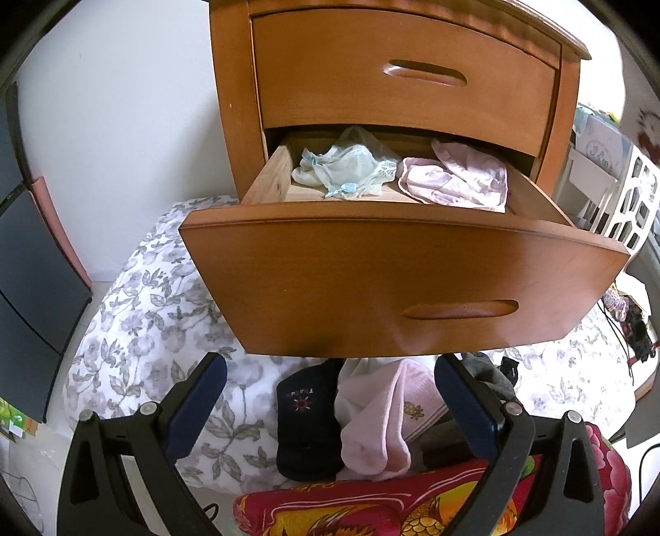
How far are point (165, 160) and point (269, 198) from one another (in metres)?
0.69

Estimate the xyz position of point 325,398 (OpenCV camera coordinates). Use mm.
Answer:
(-4, 130, 266)

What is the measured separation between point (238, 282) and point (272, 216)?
2.13 inches

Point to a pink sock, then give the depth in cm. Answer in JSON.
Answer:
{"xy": [380, 421], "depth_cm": 18.9}

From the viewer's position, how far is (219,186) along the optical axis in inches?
27.78

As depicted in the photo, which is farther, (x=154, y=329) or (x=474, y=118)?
(x=154, y=329)

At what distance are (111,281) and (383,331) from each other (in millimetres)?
1604

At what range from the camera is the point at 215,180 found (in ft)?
2.25

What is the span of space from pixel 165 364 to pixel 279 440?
23.1cm

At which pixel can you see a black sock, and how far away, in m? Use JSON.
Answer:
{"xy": [305, 421], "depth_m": 0.260}

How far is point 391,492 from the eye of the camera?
116mm

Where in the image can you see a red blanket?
[371,507]

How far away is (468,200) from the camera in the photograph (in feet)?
0.90

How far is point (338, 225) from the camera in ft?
0.39

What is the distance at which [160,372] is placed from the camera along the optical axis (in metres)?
0.33

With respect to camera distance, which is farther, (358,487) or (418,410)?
(418,410)

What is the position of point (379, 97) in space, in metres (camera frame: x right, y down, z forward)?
(0.055, -0.205, 0.220)

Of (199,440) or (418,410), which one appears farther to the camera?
(199,440)

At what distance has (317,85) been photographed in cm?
21.2

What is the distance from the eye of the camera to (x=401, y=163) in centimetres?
31.9
